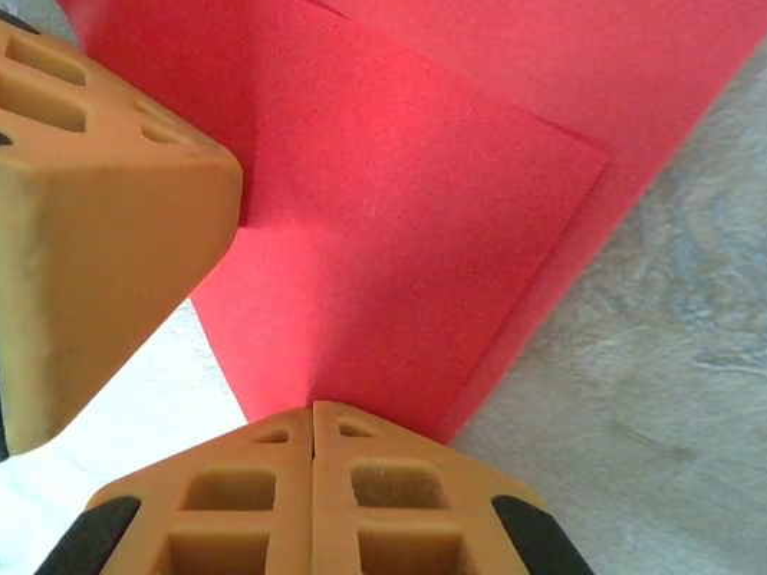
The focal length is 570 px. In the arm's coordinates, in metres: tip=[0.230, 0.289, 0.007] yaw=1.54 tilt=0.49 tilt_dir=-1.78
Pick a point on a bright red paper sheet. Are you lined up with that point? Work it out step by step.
Bright red paper sheet: pixel (369, 42)
Spot straight below the gripper: (318, 430)
Offset right in the picture ≈ 0.008 m
Offset up in the picture ≈ 0.061 m
Picture right, in the arm's axes = (cos(yaw), sin(yaw)) = (cos(1.54), sin(1.54)) = (0.031, 1.000)
Picture up, in the arm's axes = (-sin(yaw), cos(yaw)) = (-1.000, 0.031)
Move = offset right * picture right + offset up * picture up = 0.008 * (0.031, 1.000) + 0.061 * (-1.000, 0.031) = (-0.061, 0.010) m
Target = tip + move = (0.230, 0.289) + (-0.061, 0.010) = (0.169, 0.299) m
Length of the move = sqrt((-0.061)^2 + 0.010^2) = 0.062 m
Lined up (within 0.02 m)? 0.062 >= 0.02, so no
